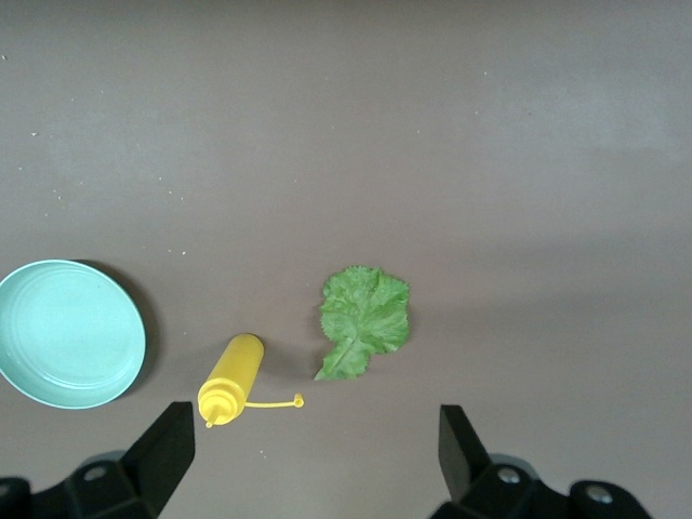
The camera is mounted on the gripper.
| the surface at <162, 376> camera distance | 56 centimetres |
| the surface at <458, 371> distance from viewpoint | 56 centimetres |
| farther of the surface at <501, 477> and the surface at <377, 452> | the surface at <377, 452> |
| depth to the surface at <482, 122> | 51 centimetres |
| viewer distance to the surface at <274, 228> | 53 centimetres |
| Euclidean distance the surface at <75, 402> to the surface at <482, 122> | 64 centimetres |
